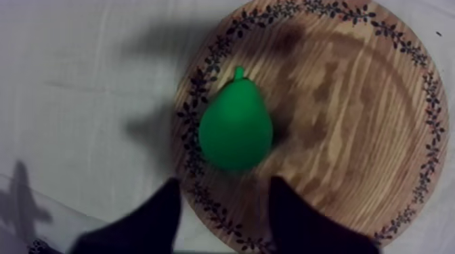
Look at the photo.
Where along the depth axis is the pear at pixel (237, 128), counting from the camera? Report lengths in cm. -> That's 20.7 centimetres.
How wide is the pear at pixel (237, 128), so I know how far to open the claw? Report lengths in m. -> 0.062 metres, roughly.
